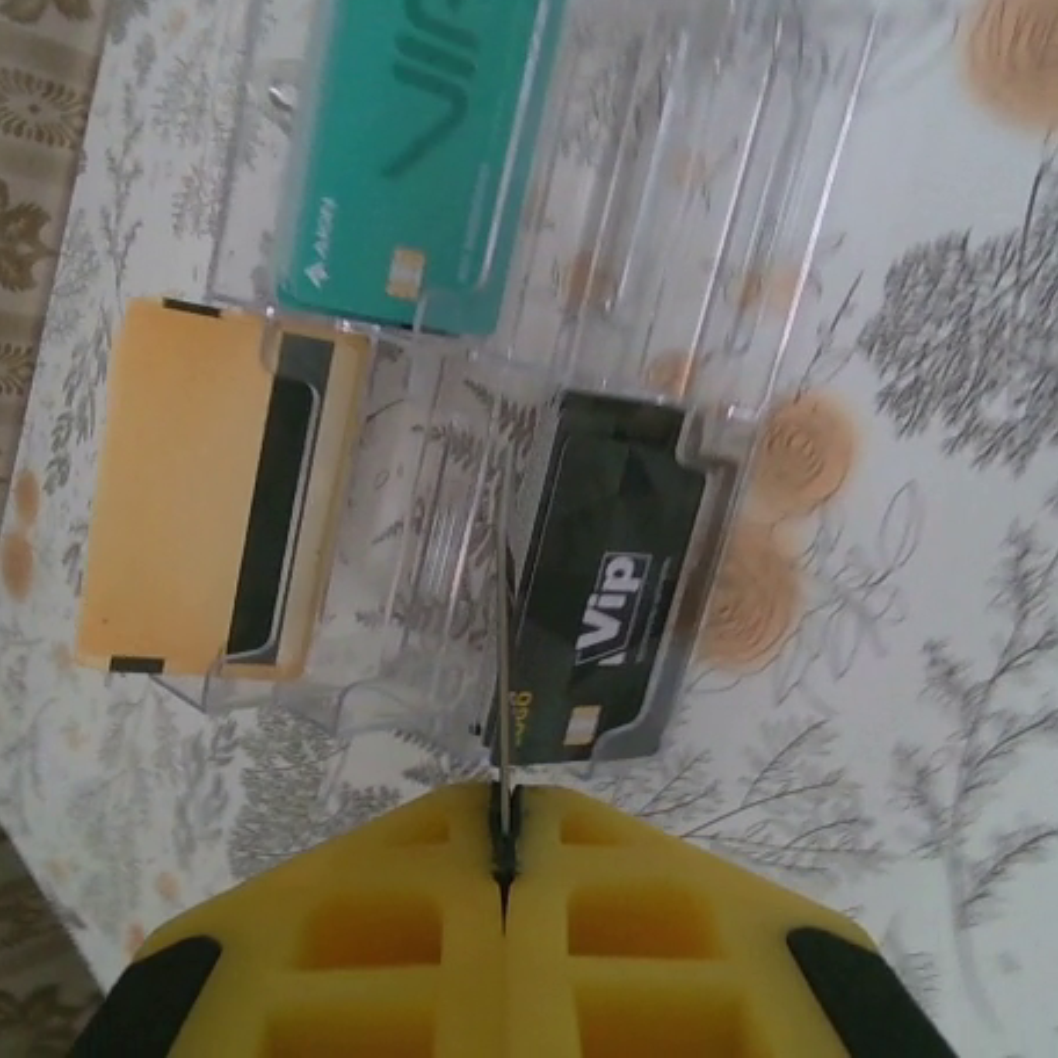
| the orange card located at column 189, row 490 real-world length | 9.1 cm. |
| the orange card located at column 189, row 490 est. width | 5.6 cm. |
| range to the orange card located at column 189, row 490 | 21.3 cm. |
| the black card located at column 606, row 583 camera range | 22.3 cm. |
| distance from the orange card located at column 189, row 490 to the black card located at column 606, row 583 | 10.3 cm. |
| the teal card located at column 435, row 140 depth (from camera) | 20.0 cm. |
